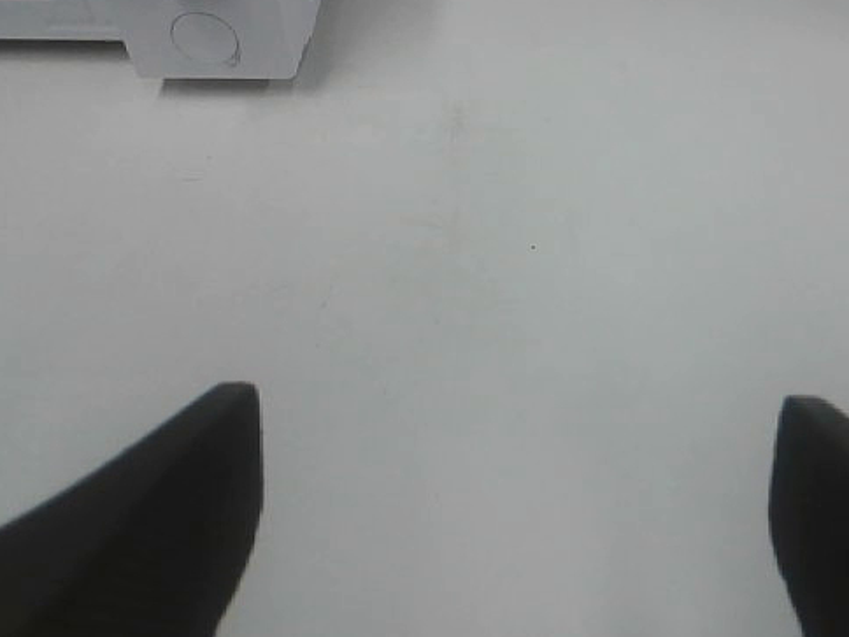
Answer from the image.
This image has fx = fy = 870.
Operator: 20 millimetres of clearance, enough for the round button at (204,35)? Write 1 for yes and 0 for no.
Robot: 0
